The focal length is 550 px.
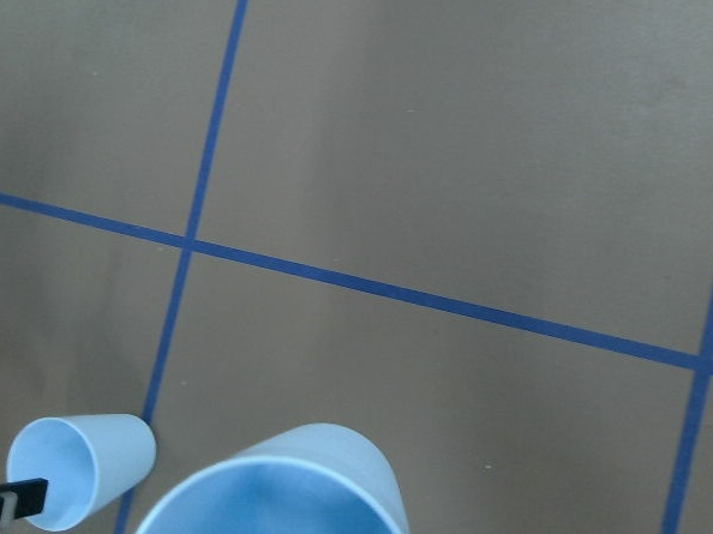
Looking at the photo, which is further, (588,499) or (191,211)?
(191,211)

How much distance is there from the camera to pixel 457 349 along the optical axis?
15.86 inches

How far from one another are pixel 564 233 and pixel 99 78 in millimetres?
424

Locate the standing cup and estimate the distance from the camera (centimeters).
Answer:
(82, 467), 44.7 centimeters

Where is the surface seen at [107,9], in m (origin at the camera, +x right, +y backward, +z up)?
(-0.228, -0.511, 0.236)

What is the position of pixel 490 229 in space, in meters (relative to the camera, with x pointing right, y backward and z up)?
(0.098, -0.405, 0.027)

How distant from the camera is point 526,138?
1.324 feet

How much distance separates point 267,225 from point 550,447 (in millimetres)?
270

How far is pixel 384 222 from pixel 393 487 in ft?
0.817

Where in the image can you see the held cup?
(279, 507)

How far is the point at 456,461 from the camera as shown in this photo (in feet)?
1.298

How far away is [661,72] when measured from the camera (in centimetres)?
38.3

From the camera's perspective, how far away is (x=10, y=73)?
0.533 m

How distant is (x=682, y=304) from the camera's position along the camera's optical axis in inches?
14.47

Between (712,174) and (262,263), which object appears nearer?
(712,174)

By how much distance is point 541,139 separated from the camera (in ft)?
1.313

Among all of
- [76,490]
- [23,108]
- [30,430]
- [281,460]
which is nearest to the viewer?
[281,460]

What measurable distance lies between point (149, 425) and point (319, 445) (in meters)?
0.310

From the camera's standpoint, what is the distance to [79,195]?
50.0cm
